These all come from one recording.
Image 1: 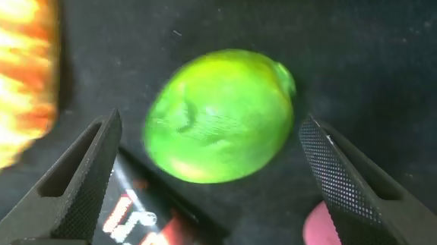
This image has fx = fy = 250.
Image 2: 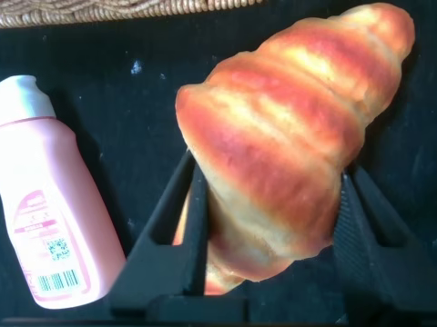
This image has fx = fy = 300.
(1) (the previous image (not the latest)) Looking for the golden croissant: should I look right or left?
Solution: Left.
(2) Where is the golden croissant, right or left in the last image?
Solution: Right.
